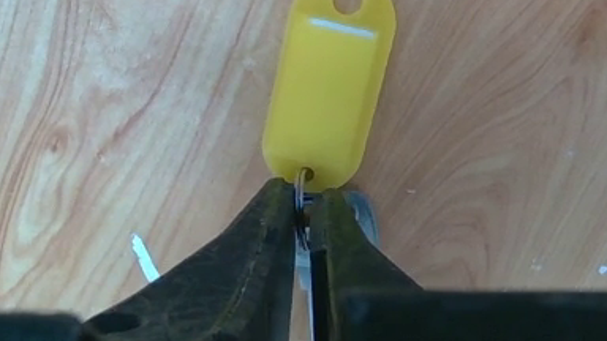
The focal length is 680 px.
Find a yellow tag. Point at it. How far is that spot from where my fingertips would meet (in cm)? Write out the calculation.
Where the fingertips would meet: at (300, 199), depth ≈ 14.9 cm
Yellow tag: at (337, 43), depth ≈ 13.7 cm
Forward = object depth - fingertip depth = 13.7 - 14.9 = -1.2 cm
Right of the fingertips ≈ 0.8 cm
Down from the fingertips ≈ -3.3 cm
Total distance = sqrt(forward^2 + right^2 + down^2) = sqrt((-1.2)^2 + 0.8^2 + (-3.3)^2) = 3.6 cm
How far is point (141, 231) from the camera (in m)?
0.158
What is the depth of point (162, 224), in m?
0.157
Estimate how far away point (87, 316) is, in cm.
16.5
